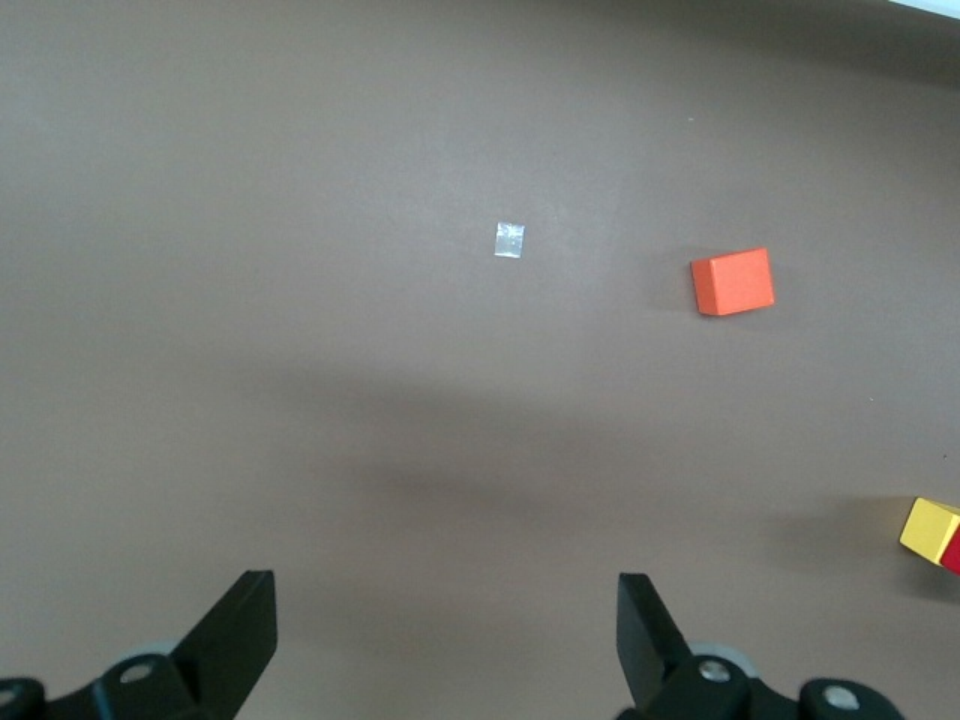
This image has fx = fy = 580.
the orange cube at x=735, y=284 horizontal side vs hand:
Right.
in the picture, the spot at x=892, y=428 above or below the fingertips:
Above.
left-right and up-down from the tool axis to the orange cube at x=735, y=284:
Right by 22.2 centimeters / up by 10.3 centimeters.
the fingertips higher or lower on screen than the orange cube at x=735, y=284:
Lower.
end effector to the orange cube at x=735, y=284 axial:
33.7 centimeters.
